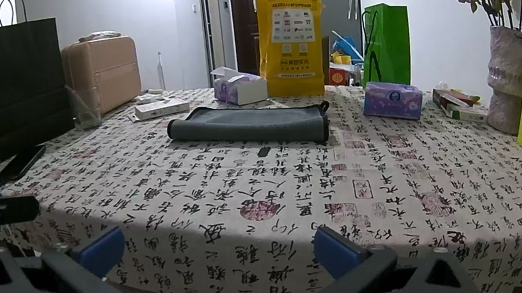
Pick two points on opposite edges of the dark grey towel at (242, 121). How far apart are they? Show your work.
Actual size ≈ 28.9 cm
Edge pixels: (170, 121), (327, 121)
Apparent size = 327 - 170 = 157 px
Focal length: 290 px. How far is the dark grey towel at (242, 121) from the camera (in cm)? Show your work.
Depth = focal length * actual size / apparent size = 290 * 28.9 / 157 = 53.4 cm
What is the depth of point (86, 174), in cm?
46.1
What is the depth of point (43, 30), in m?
0.611
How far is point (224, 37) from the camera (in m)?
4.585
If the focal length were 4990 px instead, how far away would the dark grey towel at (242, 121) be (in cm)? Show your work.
Depth = focal length * actual size / apparent size = 4990 * 28.9 / 157 = 918.5 cm
